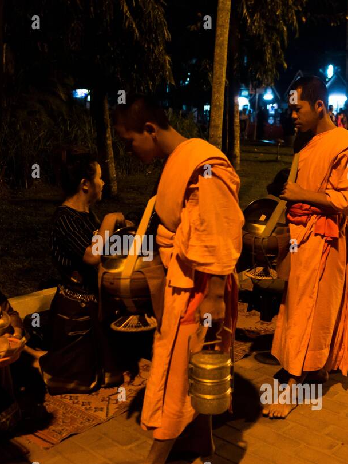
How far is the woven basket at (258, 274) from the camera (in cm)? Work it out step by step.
Endpoints: (243, 274), (276, 273)
Physical size ≈ 23.9 cm
Apparent size = √((276 − 243)² + (274 − 273)²) = 33 px
Focal length ≈ 650 px
Depth = focal length × physical size ÷ apparent size = 650 × 23.9 ÷ 33 = 470.8 cm
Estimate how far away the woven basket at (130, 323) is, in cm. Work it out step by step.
Endpoints: (110, 325), (157, 323)
Physical size ≈ 28.7 cm
Apparent size = √((157 − 110)² + (325 − 323)²) = 47 px
Depth = focal length × physical size ÷ apparent size = 650 × 28.7 ÷ 47 = 396.9 cm
